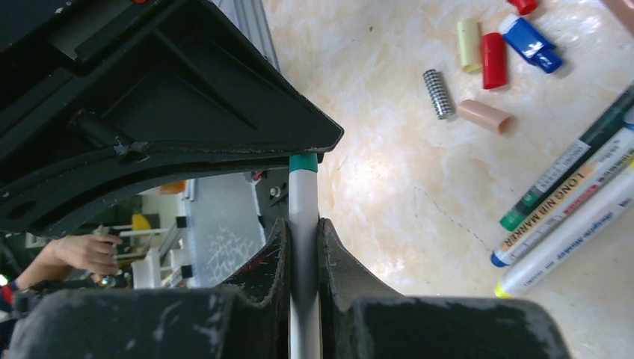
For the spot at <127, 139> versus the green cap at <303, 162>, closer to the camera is the spot at <127, 139>.
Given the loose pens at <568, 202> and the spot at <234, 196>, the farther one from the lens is the spot at <234, 196>.
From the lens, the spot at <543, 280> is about 17 cm away.
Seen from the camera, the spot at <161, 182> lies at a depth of 14 cm.
